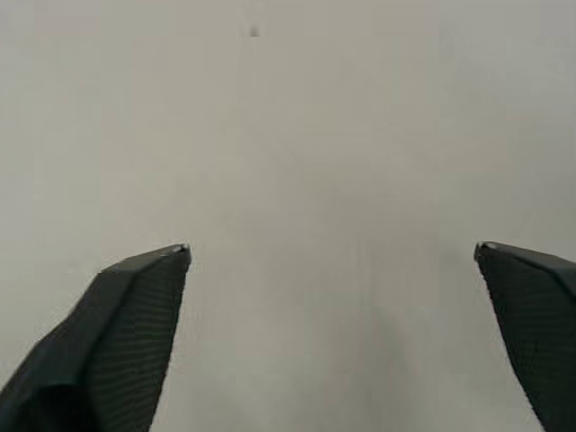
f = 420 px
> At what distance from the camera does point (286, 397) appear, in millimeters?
110 millimeters
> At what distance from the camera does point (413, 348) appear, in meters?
0.116 meters
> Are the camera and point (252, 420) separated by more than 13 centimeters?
no
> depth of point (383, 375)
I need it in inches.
4.5 inches
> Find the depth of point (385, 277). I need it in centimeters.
12.5 centimeters
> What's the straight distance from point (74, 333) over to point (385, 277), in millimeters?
88 millimeters
